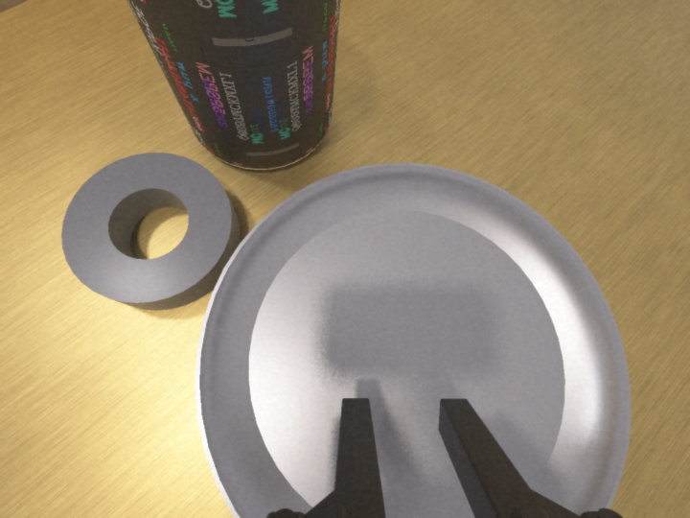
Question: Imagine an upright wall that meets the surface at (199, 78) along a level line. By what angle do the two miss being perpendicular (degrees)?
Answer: 90°

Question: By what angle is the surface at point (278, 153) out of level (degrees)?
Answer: 90°

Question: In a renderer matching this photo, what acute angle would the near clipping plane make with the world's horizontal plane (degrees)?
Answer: 18°

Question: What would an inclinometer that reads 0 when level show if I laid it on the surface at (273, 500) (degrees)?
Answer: 31°

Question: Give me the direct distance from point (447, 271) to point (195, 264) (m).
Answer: 0.112m

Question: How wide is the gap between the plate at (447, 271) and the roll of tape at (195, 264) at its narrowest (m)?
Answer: 0.004m

